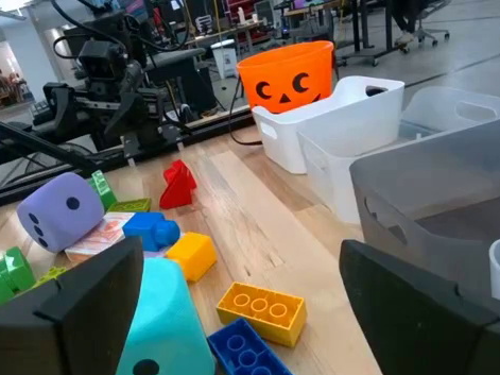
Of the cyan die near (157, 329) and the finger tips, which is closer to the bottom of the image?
The cyan die near (157, 329) is nearer the bottom of the image than the finger tips.
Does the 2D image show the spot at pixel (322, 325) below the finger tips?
Yes.
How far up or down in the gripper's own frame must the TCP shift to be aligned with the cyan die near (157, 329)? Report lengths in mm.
The up/down offset of the cyan die near (157, 329) from the tool axis, in the gripper frame, is 85 mm down.
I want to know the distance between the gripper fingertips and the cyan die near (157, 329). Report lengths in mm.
The gap between the jaw tips and the cyan die near (157, 329) is about 112 mm.
